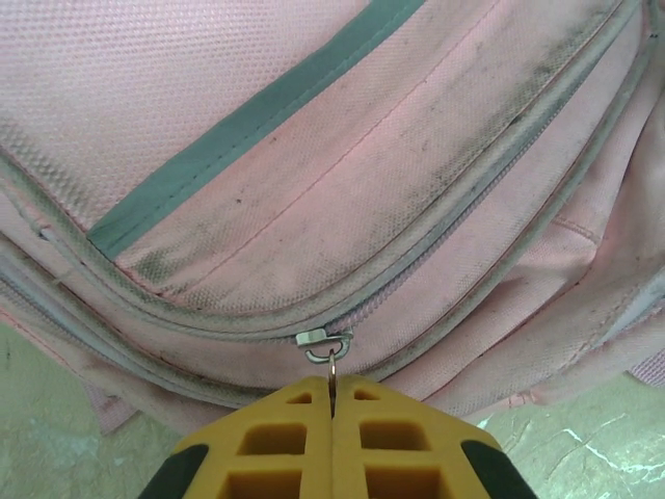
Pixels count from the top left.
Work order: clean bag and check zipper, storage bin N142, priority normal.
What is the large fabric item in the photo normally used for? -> Carrying belongings
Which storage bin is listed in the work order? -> The work order lists storage bin N142.
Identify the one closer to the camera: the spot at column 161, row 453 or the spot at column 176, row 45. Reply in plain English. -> It's the spot at column 176, row 45.
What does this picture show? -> A yellow gripper holds the zipper pull of a dirty pink bag with grey-green trim, which lies on a pale, marbled surface.
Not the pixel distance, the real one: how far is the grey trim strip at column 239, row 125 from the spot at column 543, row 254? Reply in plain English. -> 111 millimeters
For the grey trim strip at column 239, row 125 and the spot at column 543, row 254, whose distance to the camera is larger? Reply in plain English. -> It would be the spot at column 543, row 254.
